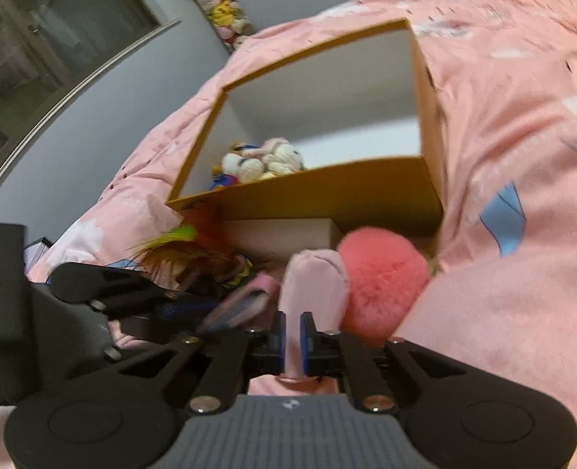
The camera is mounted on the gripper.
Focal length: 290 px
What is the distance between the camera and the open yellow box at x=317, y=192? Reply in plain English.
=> The distance between the lens and the open yellow box at x=317, y=192 is 24.0 cm.
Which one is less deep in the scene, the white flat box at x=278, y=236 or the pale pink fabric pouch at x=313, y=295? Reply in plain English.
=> Of the two, the white flat box at x=278, y=236 and the pale pink fabric pouch at x=313, y=295, the one nearest the camera is the pale pink fabric pouch.
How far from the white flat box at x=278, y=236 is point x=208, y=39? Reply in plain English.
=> The Euclidean distance from point x=208, y=39 to the white flat box at x=278, y=236 measures 223.4 cm.
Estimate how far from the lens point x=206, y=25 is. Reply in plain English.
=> Point x=206, y=25 sits 179.7 cm from the camera.
